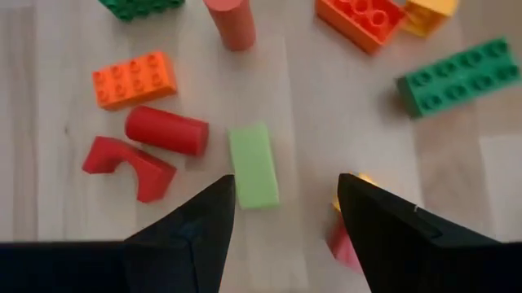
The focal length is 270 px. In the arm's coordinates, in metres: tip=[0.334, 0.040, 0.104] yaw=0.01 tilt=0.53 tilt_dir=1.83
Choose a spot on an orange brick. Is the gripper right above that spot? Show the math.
Orange brick: pixel (134, 79)
Going straight down, the gripper lands at: (293, 189)
Offset right in the image ≈ -0.125 m
Offset up in the image ≈ 0.088 m
Image right, in the arm's axes = (cos(yaw), sin(yaw)) = (cos(0.01), sin(0.01)) = (1.000, 0.010)
Image up, in the arm's axes = (-sin(yaw), cos(yaw)) = (-0.010, 1.000)
Move = offset right · image right + offset up · image up = -0.125 · (1.000, 0.010) + 0.088 · (-0.010, 1.000) = (-0.126, 0.087) m
New position = tip + move = (0.334, 0.040) + (-0.126, 0.087) = (0.208, 0.127) m
Distance to move = √((-0.126)² + 0.087²) = 0.153 m
Lined up (within 0.02 m)? 0.153 ≥ 0.02, so no
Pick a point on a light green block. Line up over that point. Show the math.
Light green block: pixel (254, 165)
Going straight down, the gripper lands at: (293, 189)
Offset right in the image ≈ -0.027 m
Offset up in the image ≈ 0.017 m
Image right, in the arm's axes = (cos(yaw), sin(yaw)) = (cos(0.01), sin(0.01)) = (1.000, 0.010)
Image up, in the arm's axes = (-sin(yaw), cos(yaw)) = (-0.010, 1.000)
Move = offset right · image right + offset up · image up = -0.027 · (1.000, 0.010) + 0.017 · (-0.010, 1.000) = (-0.027, 0.017) m
New position = tip + move = (0.334, 0.040) + (-0.027, 0.017) = (0.307, 0.057) m
Distance to move = √((-0.027)² + 0.017²) = 0.032 m
Already lined up (within 0.02 m)? 0.032 ≥ 0.02, so no
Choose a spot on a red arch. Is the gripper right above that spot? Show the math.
Red arch: pixel (152, 172)
Going straight down, the gripper lands at: (293, 189)
Offset right in the image ≈ -0.104 m
Offset up in the image ≈ 0.012 m
Image right, in the arm's axes = (cos(yaw), sin(yaw)) = (cos(0.01), sin(0.01)) = (1.000, 0.010)
Image up, in the arm's axes = (-sin(yaw), cos(yaw)) = (-0.010, 1.000)
Move = offset right · image right + offset up · image up = -0.104 · (1.000, 0.010) + 0.012 · (-0.010, 1.000) = (-0.104, 0.011) m
New position = tip + move = (0.334, 0.040) + (-0.104, 0.011) = (0.230, 0.051) m
Distance to move = √((-0.104)² + 0.011²) = 0.105 m
Lined up (within 0.02 m)? 0.105 ≥ 0.02, so no
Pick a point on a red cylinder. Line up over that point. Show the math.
Red cylinder: pixel (167, 129)
Going straight down, the gripper lands at: (293, 189)
Offset right in the image ≈ -0.093 m
Offset up in the image ≈ 0.045 m
Image right, in the arm's axes = (cos(yaw), sin(yaw)) = (cos(0.01), sin(0.01)) = (1.000, 0.010)
Image up, in the arm's axes = (-sin(yaw), cos(yaw)) = (-0.010, 1.000)
Move = offset right · image right + offset up · image up = -0.093 · (1.000, 0.010) + 0.045 · (-0.010, 1.000) = (-0.093, 0.044) m
New position = tip + move = (0.334, 0.040) + (-0.093, 0.044) = (0.241, 0.084) m
Distance to move = √((-0.093)² + 0.044²) = 0.103 m
Already lined up (within 0.02 m)? 0.103 ≥ 0.02, so no
